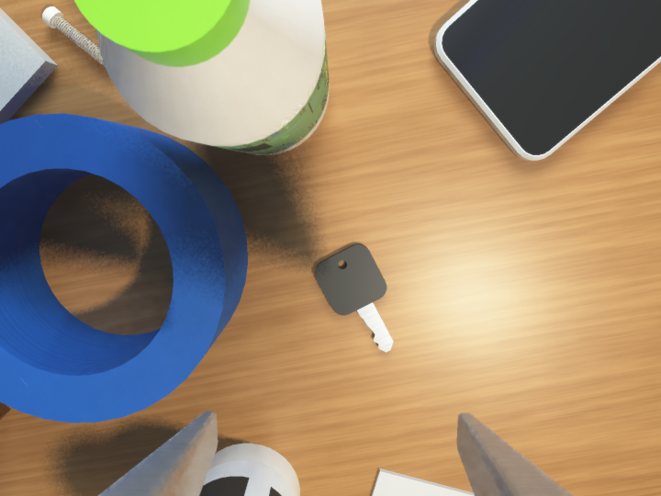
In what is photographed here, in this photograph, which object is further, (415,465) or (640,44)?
(415,465)

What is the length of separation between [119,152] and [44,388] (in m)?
0.092

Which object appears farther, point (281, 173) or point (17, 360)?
point (281, 173)

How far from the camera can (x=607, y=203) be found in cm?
22.6

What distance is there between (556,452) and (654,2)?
200mm

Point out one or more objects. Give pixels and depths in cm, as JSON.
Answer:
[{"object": "key", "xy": [355, 288], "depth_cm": 23.0}, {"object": "bolt", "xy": [71, 32], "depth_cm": 21.3}, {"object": "bottle", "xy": [218, 67], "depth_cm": 10.8}]

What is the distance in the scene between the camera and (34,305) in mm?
219

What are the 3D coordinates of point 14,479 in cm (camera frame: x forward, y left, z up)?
(24.9, 15.3, -11.2)

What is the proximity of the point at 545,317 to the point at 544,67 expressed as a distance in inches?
4.28

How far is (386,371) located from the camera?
0.783ft

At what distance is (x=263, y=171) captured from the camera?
0.741ft

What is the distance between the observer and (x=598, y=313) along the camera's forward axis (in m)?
0.233

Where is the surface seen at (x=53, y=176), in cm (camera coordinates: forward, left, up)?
(20.2, 10.9, 2.8)

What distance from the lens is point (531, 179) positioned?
22.5cm

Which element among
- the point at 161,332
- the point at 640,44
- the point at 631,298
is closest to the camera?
the point at 161,332

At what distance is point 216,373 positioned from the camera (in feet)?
0.787

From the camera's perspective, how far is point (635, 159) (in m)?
0.223

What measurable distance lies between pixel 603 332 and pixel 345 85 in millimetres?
161
